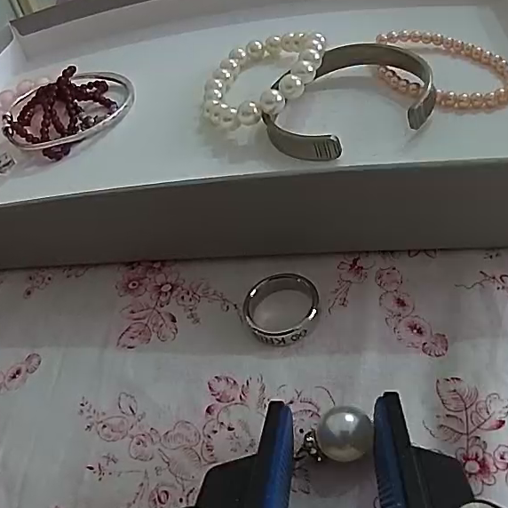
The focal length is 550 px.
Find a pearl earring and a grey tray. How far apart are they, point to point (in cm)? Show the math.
Pearl earring: at (342, 433), depth ≈ 11.8 cm
Grey tray: at (202, 236), depth ≈ 15.9 cm
Gap in the image plane ≈ 6.2 cm
Depth gap = 15.9 - 11.8 = 4.1 cm
Straight-line distance = sqrt(gap in the image plane^2 + depth gap^2) = sqrt(6.2^2 + 4.1^2) = 7.4 cm
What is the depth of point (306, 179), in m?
0.14
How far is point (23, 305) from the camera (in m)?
0.17
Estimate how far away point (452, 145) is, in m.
0.19
